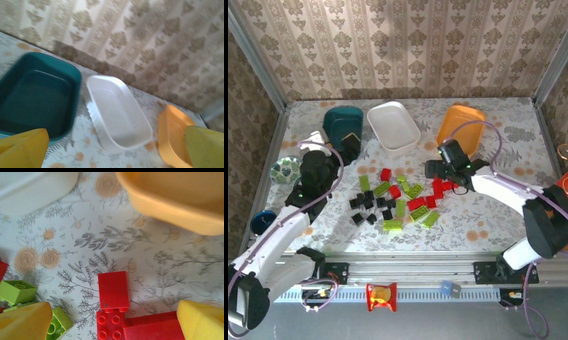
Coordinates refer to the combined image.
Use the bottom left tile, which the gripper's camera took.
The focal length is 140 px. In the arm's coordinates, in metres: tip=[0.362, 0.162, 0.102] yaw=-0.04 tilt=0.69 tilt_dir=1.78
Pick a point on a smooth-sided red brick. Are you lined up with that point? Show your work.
Smooth-sided red brick: pixel (112, 290)
Going straight down, the gripper lands at: (124, 300)
Offset right in the image ~ -0.012 m
Offset up in the image ~ 0.011 m
Image right, in the arm's axes = (cos(yaw), sin(yaw)) = (cos(-0.04), sin(-0.04)) = (0.999, -0.040)
Image up, in the arm's axes = (-sin(yaw), cos(yaw)) = (0.040, 0.999)
Move = offset right * image right + offset up * image up = -0.012 * (0.999, -0.040) + 0.011 * (0.040, 0.999) = (-0.012, 0.011) m
New position = tip + move = (0.362, 0.162) + (-0.012, 0.011) = (0.350, 0.173) m
Distance to move = sqrt((-0.012)**2 + 0.011**2) = 0.016 m
Lined up (within 0.02 m)? 0.016 < 0.02, so yes
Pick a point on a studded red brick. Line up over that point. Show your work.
Studded red brick: pixel (110, 326)
Going straight down, the gripper lands at: (124, 300)
Offset right in the image ~ -0.018 m
Offset up in the image ~ -0.029 m
Image right, in the arm's axes = (cos(yaw), sin(yaw)) = (cos(-0.04), sin(-0.04)) = (0.999, -0.040)
Image up, in the arm's axes = (-sin(yaw), cos(yaw)) = (0.040, 0.999)
Move = offset right * image right + offset up * image up = -0.018 * (0.999, -0.040) + (-0.029) * (0.040, 0.999) = (-0.019, -0.028) m
New position = tip + move = (0.362, 0.162) + (-0.019, -0.028) = (0.343, 0.134) m
Distance to move = sqrt((-0.019)**2 + (-0.028)**2) = 0.034 m
Lined up already (within 0.02 m)? 0.034 >= 0.02, so no
